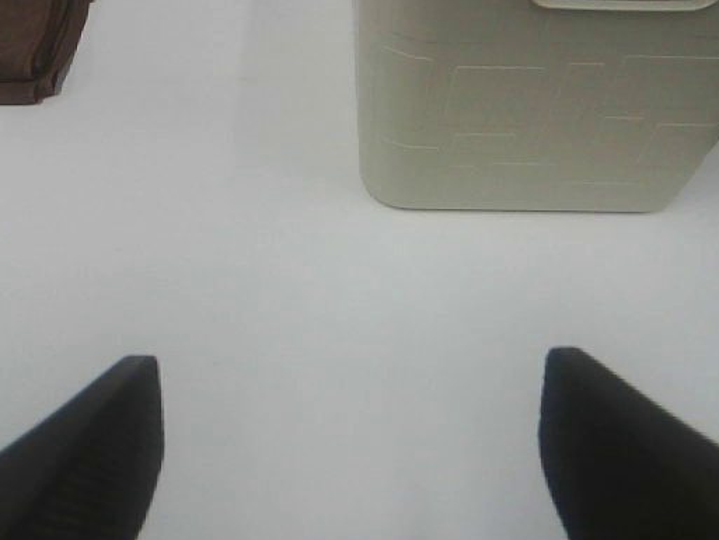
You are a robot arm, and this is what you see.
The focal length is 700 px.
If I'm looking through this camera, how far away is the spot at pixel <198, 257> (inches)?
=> 17.0 inches
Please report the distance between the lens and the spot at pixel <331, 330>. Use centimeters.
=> 40.6 centimeters
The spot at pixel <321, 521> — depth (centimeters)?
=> 34.5 centimeters
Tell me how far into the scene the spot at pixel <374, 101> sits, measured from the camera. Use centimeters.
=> 38.4 centimeters
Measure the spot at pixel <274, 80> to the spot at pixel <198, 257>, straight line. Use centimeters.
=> 17.5 centimeters
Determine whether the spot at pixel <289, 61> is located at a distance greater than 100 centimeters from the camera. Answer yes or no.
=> no
